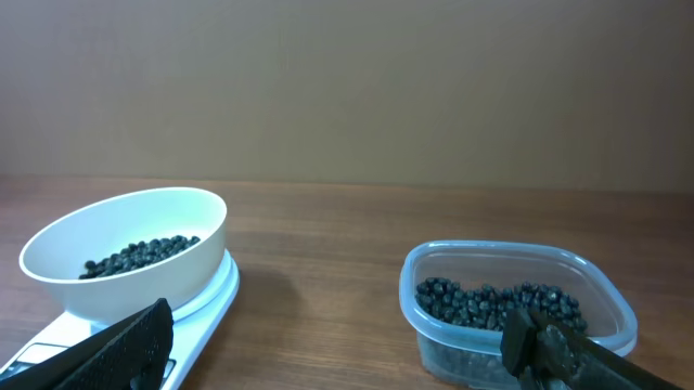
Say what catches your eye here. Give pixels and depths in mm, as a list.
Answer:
- tub (472, 306): 292 mm
- bowl (119, 244): 383 mm

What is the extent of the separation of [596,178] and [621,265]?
0.712 feet

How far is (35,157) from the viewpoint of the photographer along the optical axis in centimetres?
73.4

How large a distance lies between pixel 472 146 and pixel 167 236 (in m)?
0.47

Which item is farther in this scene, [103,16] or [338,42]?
[103,16]

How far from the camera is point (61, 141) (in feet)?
2.32

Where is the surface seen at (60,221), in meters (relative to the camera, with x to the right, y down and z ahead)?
(-0.275, 0.026, 0.338)

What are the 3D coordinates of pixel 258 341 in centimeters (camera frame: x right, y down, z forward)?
(-7.9, 13.8, 32.8)

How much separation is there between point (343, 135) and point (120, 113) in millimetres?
426

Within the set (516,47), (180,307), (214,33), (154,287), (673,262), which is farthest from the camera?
(214,33)

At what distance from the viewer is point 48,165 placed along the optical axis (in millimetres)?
738

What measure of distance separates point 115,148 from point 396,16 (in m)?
0.59

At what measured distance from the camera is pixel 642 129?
525 millimetres

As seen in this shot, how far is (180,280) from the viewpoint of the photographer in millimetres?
291

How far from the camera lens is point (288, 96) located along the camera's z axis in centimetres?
59.4

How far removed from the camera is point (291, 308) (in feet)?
1.20

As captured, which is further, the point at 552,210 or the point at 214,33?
the point at 214,33

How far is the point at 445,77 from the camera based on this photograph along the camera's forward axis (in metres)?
0.54
